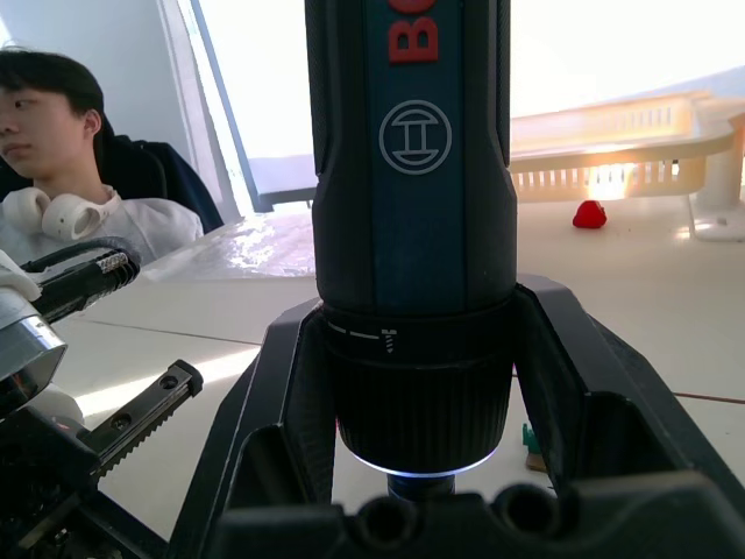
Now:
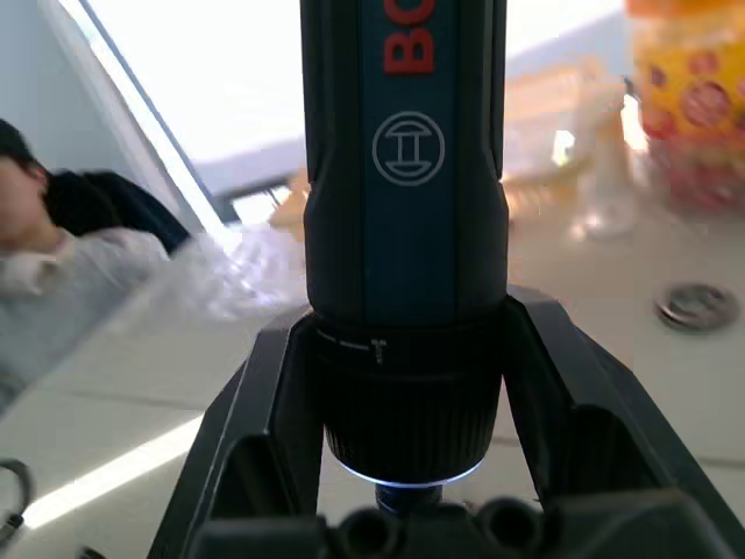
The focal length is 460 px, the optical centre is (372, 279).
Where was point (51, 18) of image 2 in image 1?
out of view
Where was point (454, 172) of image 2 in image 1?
on the gripper
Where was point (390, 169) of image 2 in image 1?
moved
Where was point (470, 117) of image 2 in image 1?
on the gripper
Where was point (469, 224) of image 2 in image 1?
on the gripper
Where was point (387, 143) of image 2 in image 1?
moved
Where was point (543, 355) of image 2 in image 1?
on the gripper
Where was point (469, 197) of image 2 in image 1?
on the gripper
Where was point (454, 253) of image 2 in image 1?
on the gripper
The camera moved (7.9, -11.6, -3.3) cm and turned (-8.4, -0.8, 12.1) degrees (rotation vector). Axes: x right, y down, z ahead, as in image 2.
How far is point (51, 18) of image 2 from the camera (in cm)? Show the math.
Match in image 1: out of view, so can't triangulate
Depth ≈ 90.2 cm
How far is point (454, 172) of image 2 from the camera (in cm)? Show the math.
Match in image 1: it moves with the camera, so can't triangulate
Depth ≈ 6.7 cm
